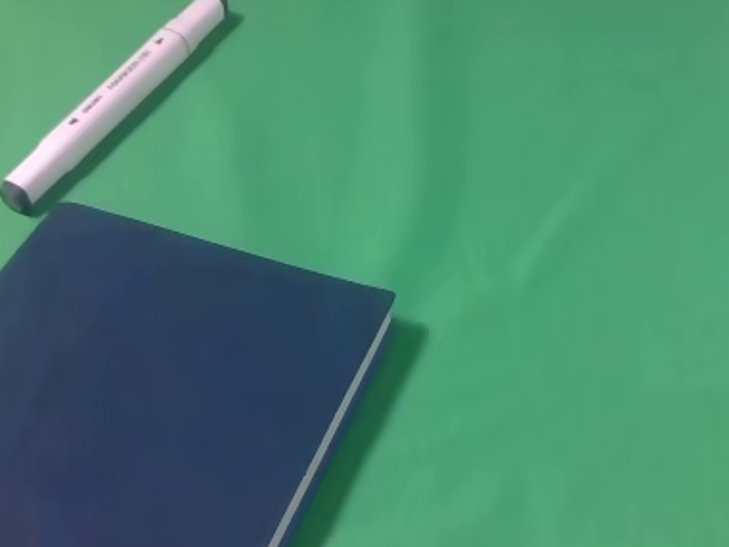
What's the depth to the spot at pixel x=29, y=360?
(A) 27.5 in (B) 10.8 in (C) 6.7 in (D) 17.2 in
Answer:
(D) 17.2 in
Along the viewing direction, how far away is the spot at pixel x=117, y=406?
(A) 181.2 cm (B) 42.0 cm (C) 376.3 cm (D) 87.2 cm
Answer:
(B) 42.0 cm
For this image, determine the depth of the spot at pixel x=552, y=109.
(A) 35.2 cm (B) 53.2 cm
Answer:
(B) 53.2 cm
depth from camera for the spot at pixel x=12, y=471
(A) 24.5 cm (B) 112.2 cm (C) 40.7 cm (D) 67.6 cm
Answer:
(C) 40.7 cm
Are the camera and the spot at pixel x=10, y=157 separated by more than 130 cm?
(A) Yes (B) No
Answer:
(B) No
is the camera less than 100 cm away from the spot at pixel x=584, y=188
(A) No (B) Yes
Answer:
(B) Yes
